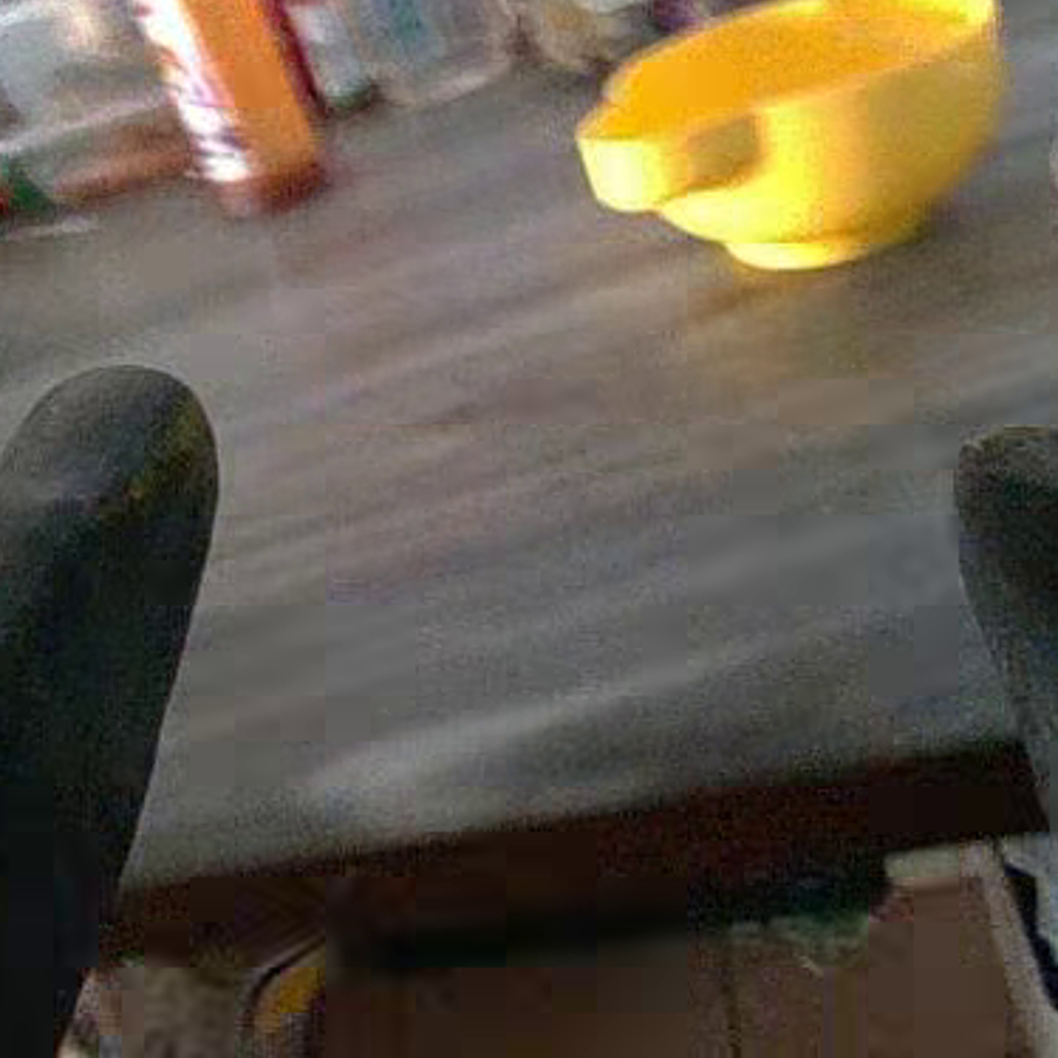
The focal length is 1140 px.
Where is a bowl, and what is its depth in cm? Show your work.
Pixel: (816, 117)
Edges: (592, 193), (1005, 74)
Size in the image = sqrt((1005 - 592)**2 + (193 - 74)**2) = 430 px
True size ~ 10.2 cm
Distance from the camera = focal length * true size / size in the image = 1140 * 10.2 / 430 = 27.0 cm
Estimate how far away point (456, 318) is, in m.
0.36
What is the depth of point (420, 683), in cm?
21.1
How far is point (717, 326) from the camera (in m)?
0.30
